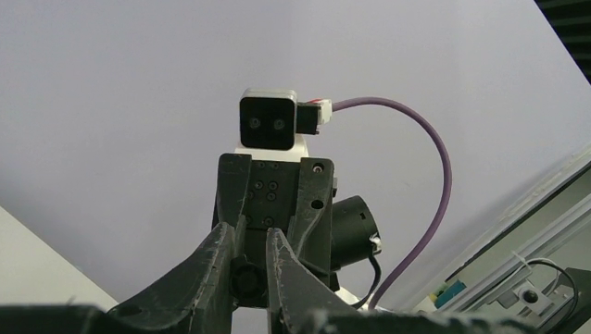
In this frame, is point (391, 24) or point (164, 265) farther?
point (164, 265)

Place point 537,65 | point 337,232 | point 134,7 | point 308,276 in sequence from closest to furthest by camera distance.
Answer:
point 308,276 → point 337,232 → point 134,7 → point 537,65

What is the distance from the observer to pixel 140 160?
28.14 inches

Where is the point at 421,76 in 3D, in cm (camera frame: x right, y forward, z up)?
(21.2, 71.0, 15.4)

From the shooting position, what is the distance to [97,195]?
28.45 inches

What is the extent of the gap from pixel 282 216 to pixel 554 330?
528mm

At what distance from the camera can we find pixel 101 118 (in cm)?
69.3

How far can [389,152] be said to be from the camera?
73.0 centimetres

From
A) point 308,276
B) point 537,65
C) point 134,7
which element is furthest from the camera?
point 537,65

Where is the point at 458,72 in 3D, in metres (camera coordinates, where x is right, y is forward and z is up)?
(0.274, 0.711, 0.159)

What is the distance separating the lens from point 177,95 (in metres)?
0.69

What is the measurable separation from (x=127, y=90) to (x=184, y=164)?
0.16 meters

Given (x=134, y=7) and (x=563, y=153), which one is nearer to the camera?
(x=134, y=7)

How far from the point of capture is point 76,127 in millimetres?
692

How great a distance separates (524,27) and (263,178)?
63.0cm

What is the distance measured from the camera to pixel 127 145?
27.84 inches

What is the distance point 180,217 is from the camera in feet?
2.44

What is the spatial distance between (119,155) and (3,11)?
0.30 meters

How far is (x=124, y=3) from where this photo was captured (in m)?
0.66

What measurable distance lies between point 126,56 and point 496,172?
0.69 metres

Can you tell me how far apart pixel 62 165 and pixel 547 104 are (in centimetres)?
87.0

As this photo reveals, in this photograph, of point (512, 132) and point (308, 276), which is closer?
point (308, 276)

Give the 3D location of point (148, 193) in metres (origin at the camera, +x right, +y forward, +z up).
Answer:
(-0.275, 0.729, -0.050)
